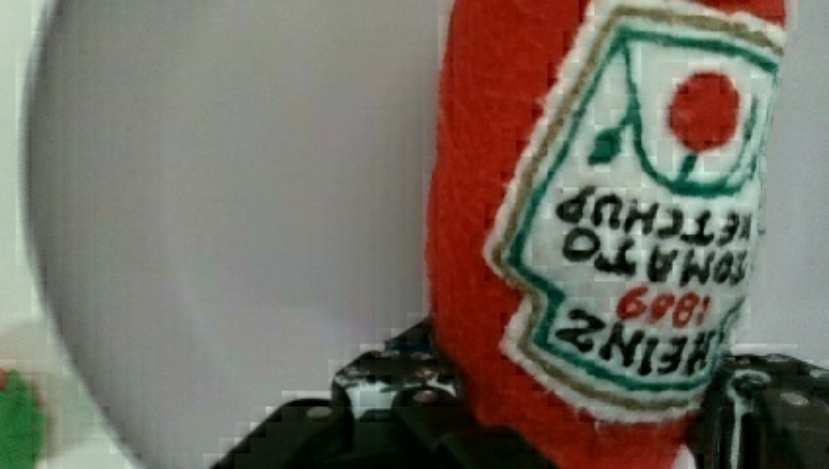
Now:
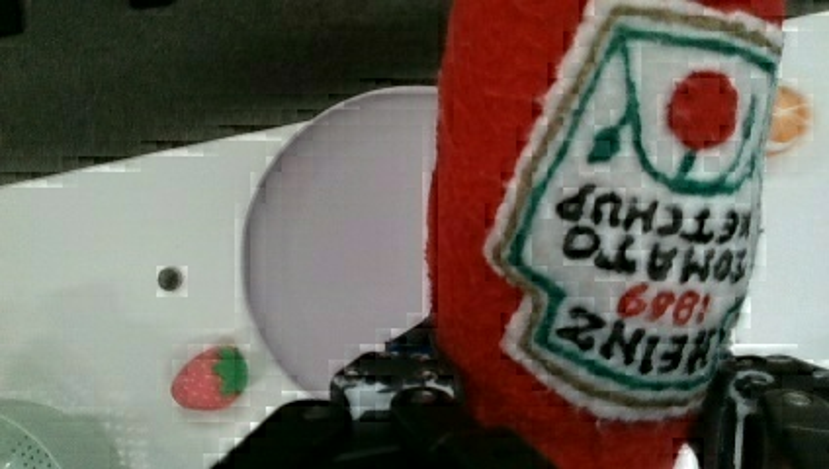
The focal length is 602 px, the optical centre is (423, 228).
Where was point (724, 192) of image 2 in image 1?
moved
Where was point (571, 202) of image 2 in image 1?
moved
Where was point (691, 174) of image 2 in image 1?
moved
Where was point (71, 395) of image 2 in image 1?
out of view
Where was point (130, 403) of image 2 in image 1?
out of view
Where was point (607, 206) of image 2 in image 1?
moved
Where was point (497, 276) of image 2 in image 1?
moved
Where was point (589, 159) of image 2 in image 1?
moved
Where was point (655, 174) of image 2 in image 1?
moved
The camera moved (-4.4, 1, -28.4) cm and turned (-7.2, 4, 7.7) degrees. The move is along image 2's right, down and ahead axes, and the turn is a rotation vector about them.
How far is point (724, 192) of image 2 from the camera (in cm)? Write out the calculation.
Match in image 1: it moved, so can't triangulate
Depth by eye: about 10.6 cm
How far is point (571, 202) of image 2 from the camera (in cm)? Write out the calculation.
Match in image 1: it moved, so can't triangulate
Depth by eye: about 10.6 cm
